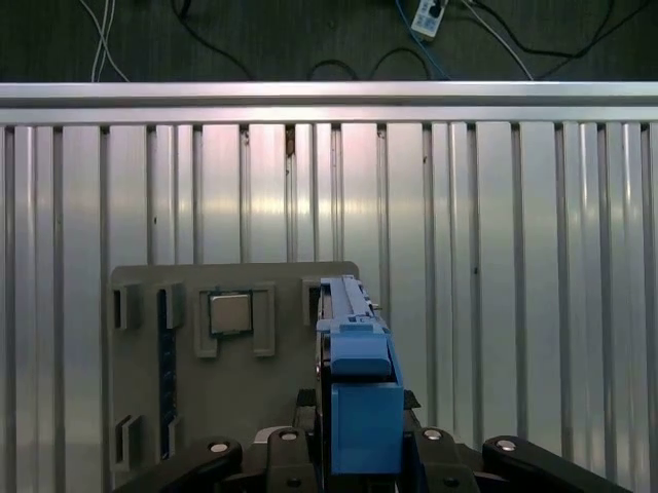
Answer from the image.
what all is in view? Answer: ribbed metal table, grey plate with slots, small square piece, blue part, black gripper, cables, white power strip or plug
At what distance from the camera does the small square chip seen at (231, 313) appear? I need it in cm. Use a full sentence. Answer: The camera is separated from the small square chip seen at (231, 313) by 33.2 cm.
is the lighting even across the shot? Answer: No, the middle of the metal surface catches bright glare while the top strip and bottom edge are dark.
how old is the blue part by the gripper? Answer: can't tell from a photo
